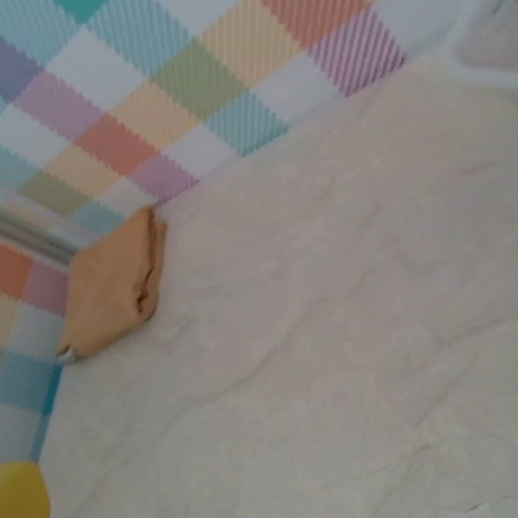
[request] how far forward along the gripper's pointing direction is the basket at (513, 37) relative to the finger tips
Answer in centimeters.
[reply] 38.7 centimeters.
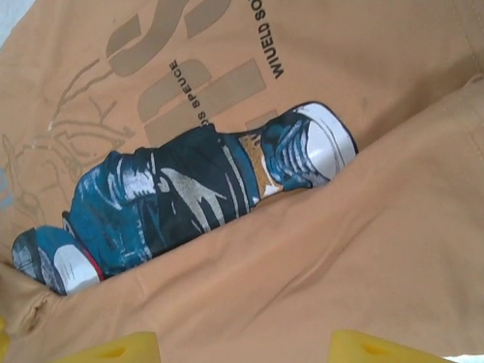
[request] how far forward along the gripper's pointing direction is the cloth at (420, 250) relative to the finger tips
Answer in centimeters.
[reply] 9.2 centimeters.
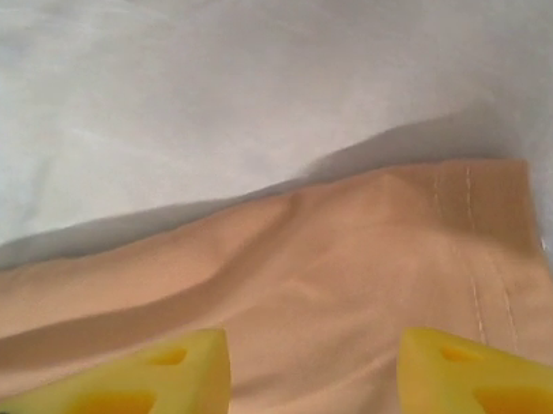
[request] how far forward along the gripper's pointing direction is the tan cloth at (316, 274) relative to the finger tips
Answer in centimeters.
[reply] 3.7 centimeters.
